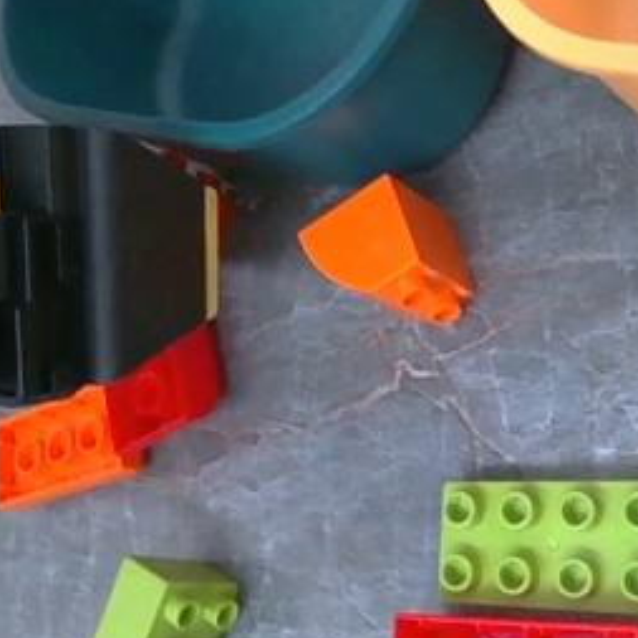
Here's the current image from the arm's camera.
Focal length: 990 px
Suppose a gust pushed the orange wedge leftward in the camera's view. Would that bring it nearer to the long green brick at pixel (563, 545) side to side? No
Approaching the long green brick at pixel (563, 545) to sweep it apart from the orange wedge: come at it from the left or right, in camera terms? Left
